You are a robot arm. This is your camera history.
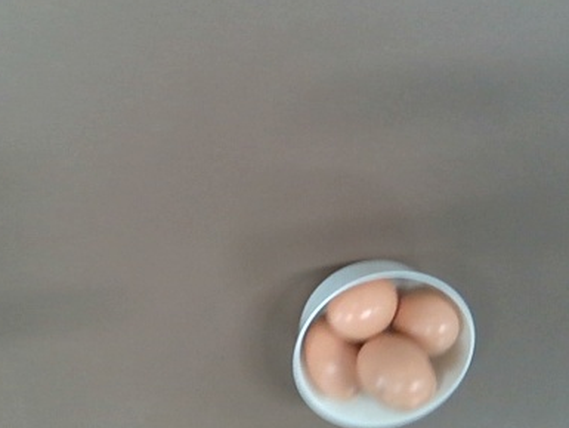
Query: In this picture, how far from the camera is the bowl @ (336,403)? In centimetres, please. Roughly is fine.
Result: 39
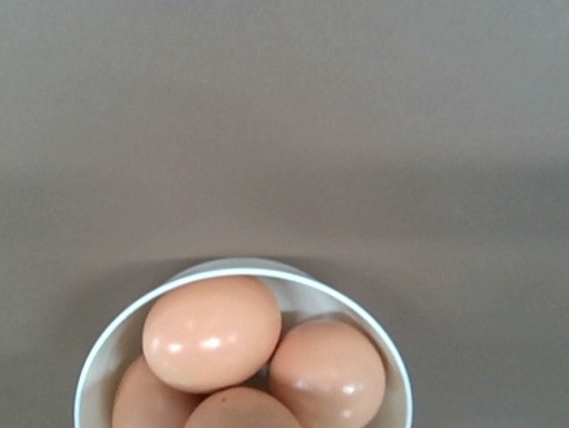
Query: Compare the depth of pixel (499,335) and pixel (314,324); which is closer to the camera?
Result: pixel (314,324)
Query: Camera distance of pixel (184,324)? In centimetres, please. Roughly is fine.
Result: 19
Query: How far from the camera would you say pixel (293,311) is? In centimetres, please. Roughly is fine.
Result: 22
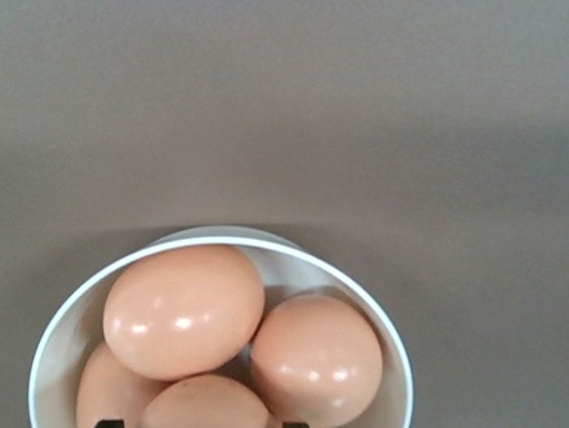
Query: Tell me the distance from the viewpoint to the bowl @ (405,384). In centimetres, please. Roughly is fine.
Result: 18
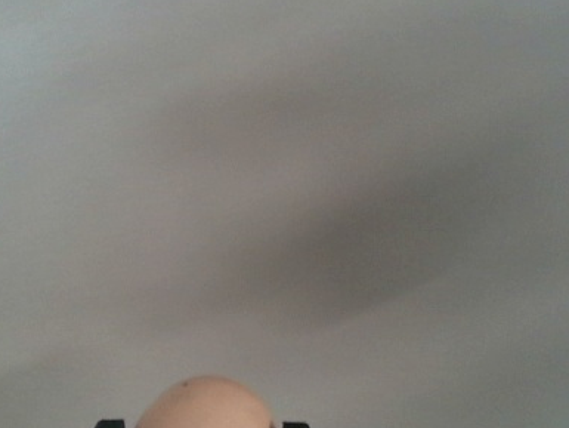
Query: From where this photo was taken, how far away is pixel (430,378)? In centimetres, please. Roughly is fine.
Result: 33
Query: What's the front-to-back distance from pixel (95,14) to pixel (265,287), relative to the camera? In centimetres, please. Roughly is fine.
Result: 5
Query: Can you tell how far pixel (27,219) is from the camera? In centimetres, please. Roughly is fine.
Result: 27
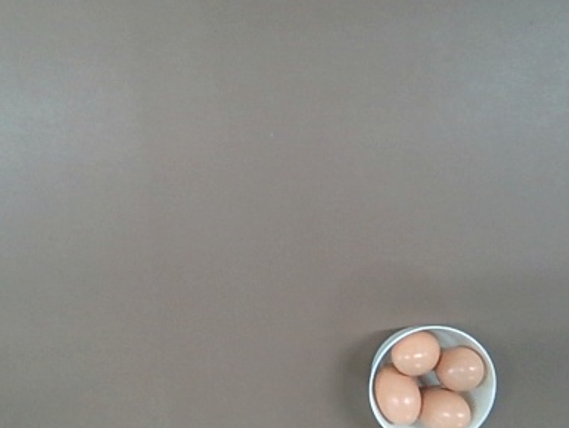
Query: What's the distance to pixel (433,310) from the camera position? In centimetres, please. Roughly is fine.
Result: 58
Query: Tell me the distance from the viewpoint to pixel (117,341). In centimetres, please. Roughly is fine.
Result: 56
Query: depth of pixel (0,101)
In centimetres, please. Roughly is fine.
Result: 54
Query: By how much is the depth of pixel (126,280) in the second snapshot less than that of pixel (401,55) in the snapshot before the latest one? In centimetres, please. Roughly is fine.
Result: 5
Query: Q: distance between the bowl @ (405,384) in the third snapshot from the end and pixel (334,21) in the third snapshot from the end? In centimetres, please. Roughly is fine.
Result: 12
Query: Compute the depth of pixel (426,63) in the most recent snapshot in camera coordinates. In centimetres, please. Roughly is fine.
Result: 56
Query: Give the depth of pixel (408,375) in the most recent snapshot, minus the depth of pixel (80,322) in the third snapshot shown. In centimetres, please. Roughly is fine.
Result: 37
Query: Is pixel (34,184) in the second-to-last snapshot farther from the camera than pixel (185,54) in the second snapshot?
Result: Yes
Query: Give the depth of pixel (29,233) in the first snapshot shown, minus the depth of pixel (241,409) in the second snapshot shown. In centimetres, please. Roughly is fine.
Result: 18
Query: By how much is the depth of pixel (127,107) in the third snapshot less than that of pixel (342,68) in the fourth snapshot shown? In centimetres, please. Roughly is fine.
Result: 9
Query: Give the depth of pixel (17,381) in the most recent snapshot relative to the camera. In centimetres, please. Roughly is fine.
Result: 56
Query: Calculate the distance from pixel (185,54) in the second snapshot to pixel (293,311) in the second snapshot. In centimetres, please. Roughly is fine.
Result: 10
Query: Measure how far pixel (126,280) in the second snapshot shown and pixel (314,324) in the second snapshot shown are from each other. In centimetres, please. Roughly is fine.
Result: 8
